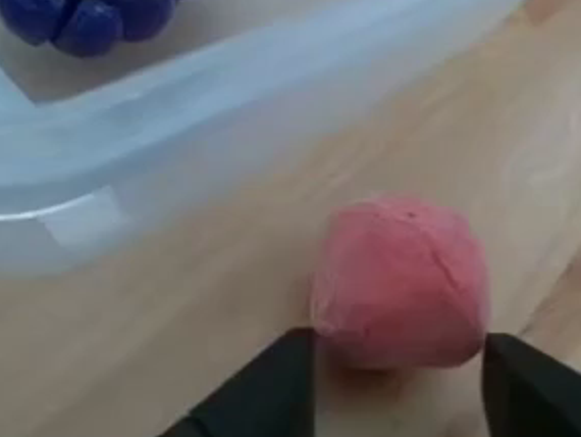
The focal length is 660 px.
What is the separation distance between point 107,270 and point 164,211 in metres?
0.016

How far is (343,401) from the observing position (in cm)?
11.0

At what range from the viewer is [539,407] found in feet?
0.260

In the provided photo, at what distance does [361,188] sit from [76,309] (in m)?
0.060

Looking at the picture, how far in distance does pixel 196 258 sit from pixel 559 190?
3.48 inches

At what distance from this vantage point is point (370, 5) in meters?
0.171

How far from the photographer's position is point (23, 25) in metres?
0.120

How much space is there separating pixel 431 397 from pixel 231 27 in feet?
0.303

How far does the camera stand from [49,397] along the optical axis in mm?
99

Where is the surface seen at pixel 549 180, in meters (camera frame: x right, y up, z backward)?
(0.062, 0.009, -0.153)

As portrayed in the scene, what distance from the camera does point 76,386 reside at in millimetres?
101

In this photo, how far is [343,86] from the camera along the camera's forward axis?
0.152 meters

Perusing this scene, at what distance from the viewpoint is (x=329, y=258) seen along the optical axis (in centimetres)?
10.8

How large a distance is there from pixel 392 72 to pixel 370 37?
0.038 ft

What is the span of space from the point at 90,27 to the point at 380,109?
0.211 feet

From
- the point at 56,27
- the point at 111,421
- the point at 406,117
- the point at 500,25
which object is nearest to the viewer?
the point at 111,421

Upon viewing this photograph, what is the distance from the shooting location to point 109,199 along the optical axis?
120 mm

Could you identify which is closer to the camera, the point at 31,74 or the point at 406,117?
the point at 31,74

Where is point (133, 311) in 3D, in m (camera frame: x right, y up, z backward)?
(-0.026, -0.015, -0.110)

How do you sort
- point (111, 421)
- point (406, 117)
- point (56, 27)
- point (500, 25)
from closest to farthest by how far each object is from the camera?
point (111, 421)
point (56, 27)
point (406, 117)
point (500, 25)

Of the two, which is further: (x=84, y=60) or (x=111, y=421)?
(x=84, y=60)

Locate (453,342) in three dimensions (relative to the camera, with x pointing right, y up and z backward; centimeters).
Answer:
(2.6, -1.9, -10.1)
